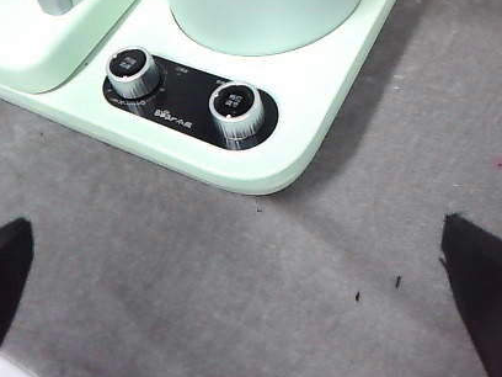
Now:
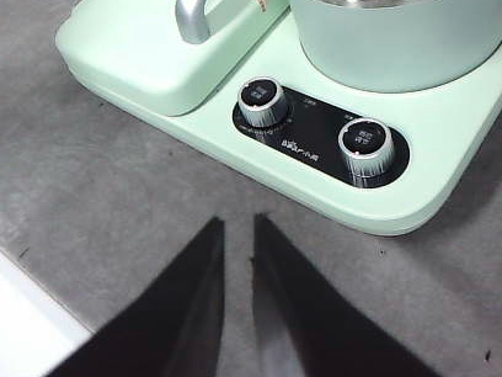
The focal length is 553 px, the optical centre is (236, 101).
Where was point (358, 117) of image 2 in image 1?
[228, 81]
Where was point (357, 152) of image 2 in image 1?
[228, 115]
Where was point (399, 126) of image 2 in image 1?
[267, 87]
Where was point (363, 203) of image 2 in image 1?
[237, 165]
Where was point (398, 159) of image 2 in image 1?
[267, 120]
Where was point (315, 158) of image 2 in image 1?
[188, 125]
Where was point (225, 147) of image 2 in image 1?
[97, 121]
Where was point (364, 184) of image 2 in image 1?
[237, 146]
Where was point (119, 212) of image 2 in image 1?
out of view
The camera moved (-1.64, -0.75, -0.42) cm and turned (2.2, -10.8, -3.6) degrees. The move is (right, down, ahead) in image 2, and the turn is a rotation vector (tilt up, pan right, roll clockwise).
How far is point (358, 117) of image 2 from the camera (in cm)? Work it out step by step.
Same point in image 1: (228, 81)
Lens distortion: small
Corrected for the turn = (228, 81) rotated by (-2.2, 10.8, 3.6) degrees = (334, 105)
Disparity in x = 334 - 358 = -24 px
Pixels from centre = 334 - 236 = 98 px
Depth = (focal length * move right - pixels from centre * move ahead) / disparity = (553 * (-1.64) - 98 * (-0.42)) / (-24) = (-906.92 - (-41.16)) / (-24) = -865.76 / (-24) = 36.1 cm
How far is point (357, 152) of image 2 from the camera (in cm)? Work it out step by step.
Same point in image 1: (228, 115)
Lens distortion: small
Corrected for the turn = (228, 115) rotated by (-2.2, 10.8, 3.6) degrees = (332, 139)
Disparity in x = 332 - 357 = -25 px
Pixels from centre = 332 - 236 = 96 px
Depth = (focal length * move right - pixels from centre * move ahead) / disparity = (553 * (-1.64) - 96 * (-0.42)) / (-25) = (-906.92 - (-40.32)) / (-25) = -866.6 / (-25) = 34.7 cm
